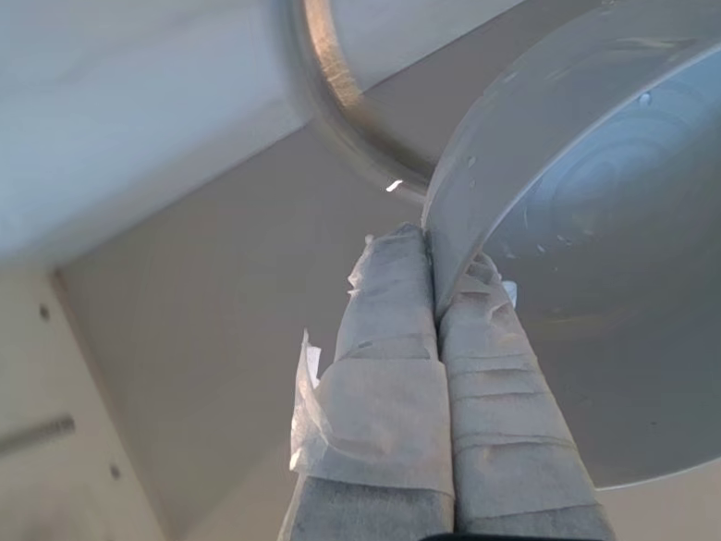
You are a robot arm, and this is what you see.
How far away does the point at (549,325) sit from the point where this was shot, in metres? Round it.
about 0.20 m
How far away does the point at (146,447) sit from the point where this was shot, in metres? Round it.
about 0.70 m
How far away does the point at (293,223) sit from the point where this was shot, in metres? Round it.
about 0.66 m
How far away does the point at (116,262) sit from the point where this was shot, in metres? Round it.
about 0.71 m
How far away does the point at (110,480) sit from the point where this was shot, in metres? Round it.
about 0.66 m
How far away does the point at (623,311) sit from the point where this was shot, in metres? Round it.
about 0.20 m
